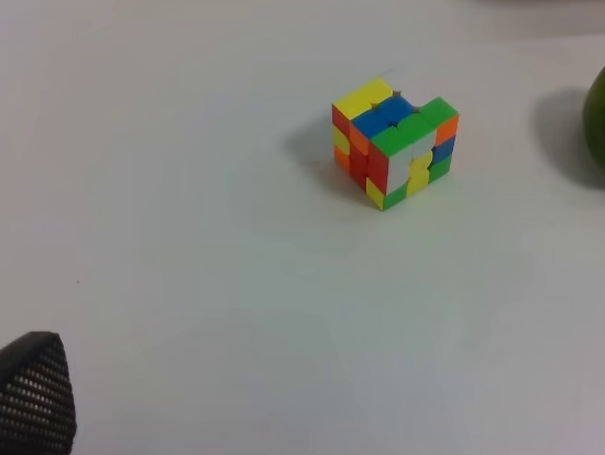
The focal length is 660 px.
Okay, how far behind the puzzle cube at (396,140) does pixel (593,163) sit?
around 47 millimetres
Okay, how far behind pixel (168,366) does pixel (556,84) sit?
around 81 millimetres
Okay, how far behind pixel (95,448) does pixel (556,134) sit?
around 77 millimetres
